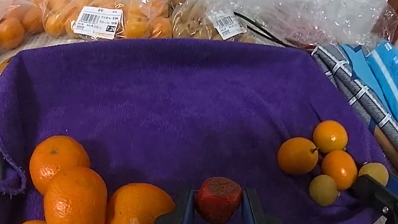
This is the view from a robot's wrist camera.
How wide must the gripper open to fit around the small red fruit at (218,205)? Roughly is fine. 2 cm
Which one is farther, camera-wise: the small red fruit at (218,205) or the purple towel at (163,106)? The purple towel
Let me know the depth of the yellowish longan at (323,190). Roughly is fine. 17 cm
